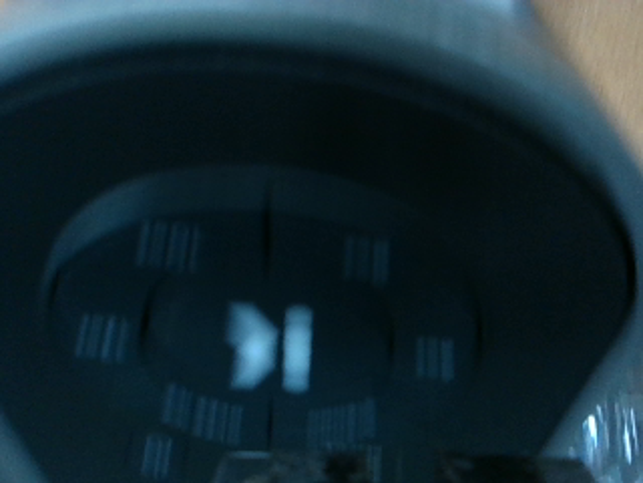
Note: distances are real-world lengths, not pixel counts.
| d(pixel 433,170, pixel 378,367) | 0.04 m |
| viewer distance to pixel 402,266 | 0.08 m |
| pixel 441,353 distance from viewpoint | 0.10 m |
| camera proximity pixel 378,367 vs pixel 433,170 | pixel 433,170 |
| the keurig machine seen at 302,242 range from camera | 0.08 m |
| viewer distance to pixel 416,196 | 0.08 m |
